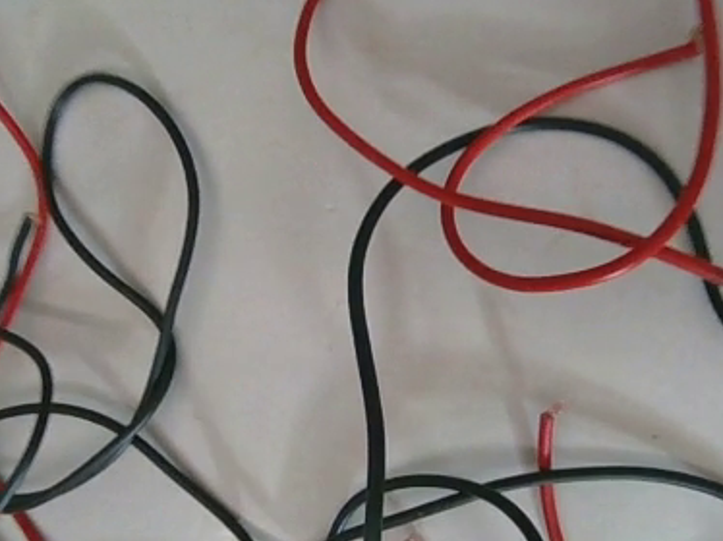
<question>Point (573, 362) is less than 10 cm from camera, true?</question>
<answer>No.</answer>
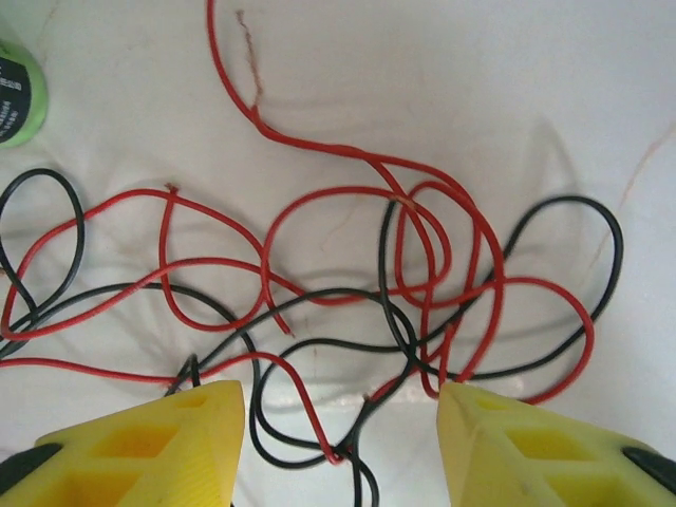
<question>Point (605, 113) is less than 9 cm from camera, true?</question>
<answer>No.</answer>
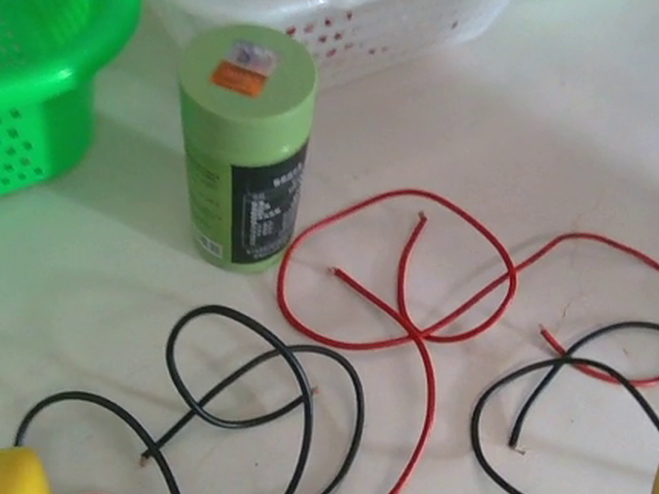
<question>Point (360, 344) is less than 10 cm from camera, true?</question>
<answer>No.</answer>
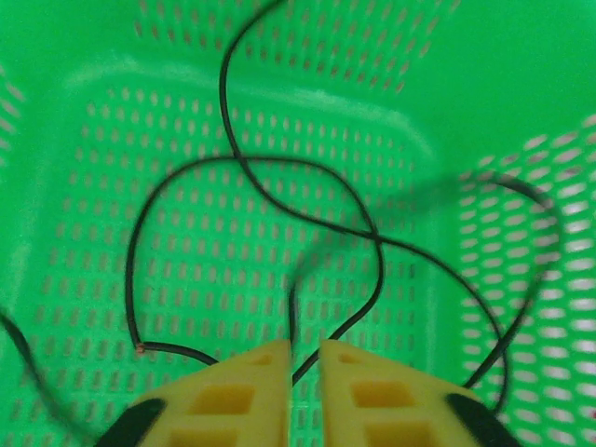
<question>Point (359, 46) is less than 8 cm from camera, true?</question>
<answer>No.</answer>
